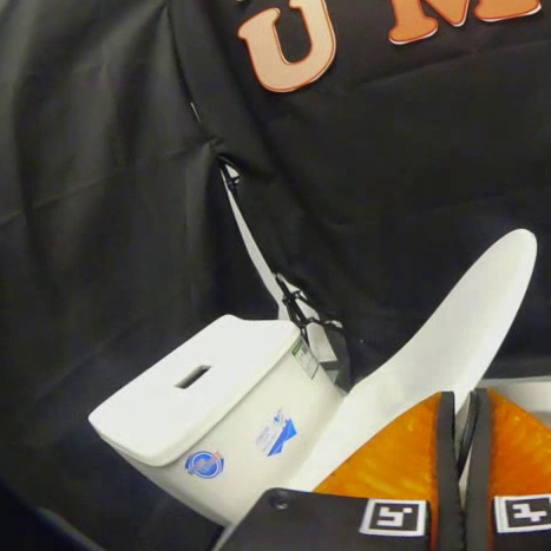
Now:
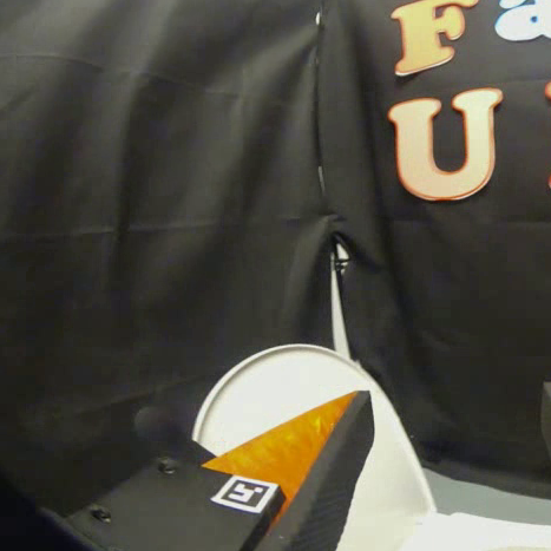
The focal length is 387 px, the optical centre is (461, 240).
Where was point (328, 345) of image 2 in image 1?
[248, 264]
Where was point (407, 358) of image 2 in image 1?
[328, 258]
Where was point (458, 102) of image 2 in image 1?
[293, 2]
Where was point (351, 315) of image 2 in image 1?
[258, 230]
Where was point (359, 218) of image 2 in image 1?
[239, 136]
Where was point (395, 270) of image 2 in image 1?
[283, 172]
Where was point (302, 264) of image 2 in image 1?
[196, 191]
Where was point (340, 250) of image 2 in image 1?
[229, 170]
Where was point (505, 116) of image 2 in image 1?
out of view
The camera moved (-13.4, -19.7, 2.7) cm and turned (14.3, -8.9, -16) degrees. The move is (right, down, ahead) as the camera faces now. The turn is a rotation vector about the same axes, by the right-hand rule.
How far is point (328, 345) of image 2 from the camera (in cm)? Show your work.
Match in image 1: (248, 264)
Lens distortion: too large to triangulate
Estimated depth ≈ 128.5 cm
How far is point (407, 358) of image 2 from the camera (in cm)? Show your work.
Match in image 1: (328, 258)
Lens distortion: too large to triangulate
Estimated depth ≈ 131.6 cm
